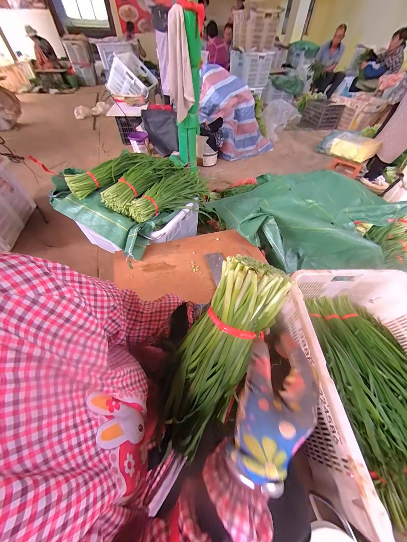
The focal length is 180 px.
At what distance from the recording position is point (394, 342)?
2.322 ft

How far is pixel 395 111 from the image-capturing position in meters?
1.36

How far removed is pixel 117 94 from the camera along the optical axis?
6.204ft

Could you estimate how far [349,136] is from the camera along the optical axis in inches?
59.77

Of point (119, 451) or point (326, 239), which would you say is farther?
point (326, 239)

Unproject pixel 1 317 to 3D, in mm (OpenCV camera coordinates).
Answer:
(-164, 38, 150)

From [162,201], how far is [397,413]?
1.06 m

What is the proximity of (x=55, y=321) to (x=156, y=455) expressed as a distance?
12.45 inches

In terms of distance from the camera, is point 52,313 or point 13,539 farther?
point 52,313

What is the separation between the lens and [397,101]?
4.325ft

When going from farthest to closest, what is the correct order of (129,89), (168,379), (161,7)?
1. (129,89)
2. (161,7)
3. (168,379)

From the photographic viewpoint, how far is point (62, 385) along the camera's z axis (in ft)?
0.63

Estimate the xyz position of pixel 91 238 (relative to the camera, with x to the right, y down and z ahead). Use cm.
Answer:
(-68.1, -19.5, 111.8)

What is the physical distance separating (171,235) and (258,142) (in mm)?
1943

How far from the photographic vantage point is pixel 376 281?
0.72 metres

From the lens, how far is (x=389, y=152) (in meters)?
1.48

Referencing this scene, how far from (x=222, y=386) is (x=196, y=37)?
1.56 m

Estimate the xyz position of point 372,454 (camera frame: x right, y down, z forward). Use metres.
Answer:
(0.433, 0.470, 0.472)

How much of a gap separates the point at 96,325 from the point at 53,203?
0.95 metres

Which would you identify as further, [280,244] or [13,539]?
[280,244]

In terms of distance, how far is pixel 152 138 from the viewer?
5.936 feet

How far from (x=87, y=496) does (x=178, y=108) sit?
157.4 centimetres

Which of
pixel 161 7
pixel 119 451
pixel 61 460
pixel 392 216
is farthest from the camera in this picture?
pixel 161 7
